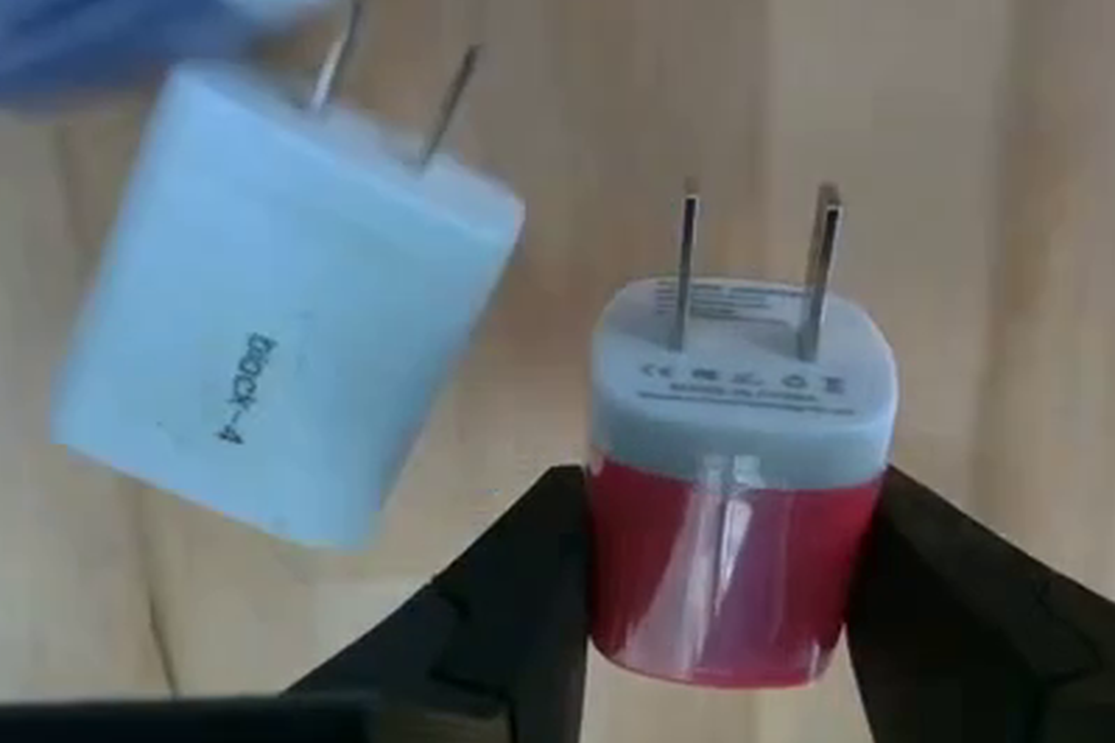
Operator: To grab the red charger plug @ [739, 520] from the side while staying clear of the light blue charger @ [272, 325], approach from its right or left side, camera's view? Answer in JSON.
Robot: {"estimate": "right"}
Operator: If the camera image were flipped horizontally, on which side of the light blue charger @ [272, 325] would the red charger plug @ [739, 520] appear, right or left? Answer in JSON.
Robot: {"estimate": "left"}
